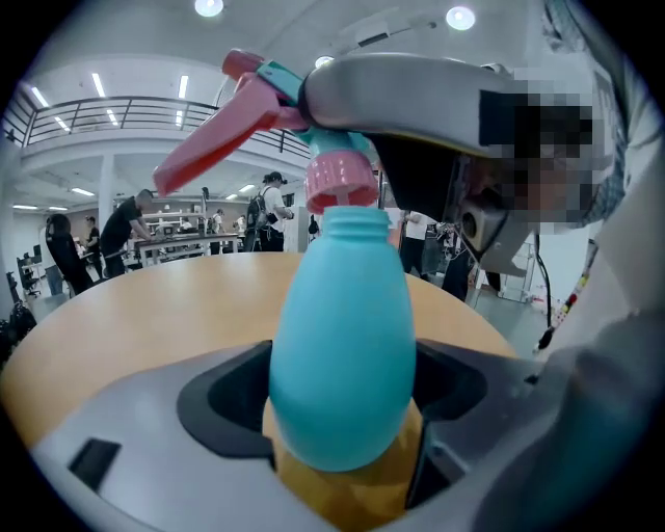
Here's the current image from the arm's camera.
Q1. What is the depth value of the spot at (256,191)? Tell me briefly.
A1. The camera is separated from the spot at (256,191) by 427.8cm.

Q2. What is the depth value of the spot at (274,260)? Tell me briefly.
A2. The camera is separated from the spot at (274,260) by 56.5cm.

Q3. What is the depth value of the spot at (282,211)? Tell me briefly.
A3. The camera is separated from the spot at (282,211) by 164.5cm.

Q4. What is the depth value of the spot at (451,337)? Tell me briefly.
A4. The camera is separated from the spot at (451,337) by 17.6cm.

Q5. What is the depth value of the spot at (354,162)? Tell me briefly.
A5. The camera is separated from the spot at (354,162) by 6.6cm.

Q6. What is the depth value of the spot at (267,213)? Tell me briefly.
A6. The camera is separated from the spot at (267,213) by 165.3cm.

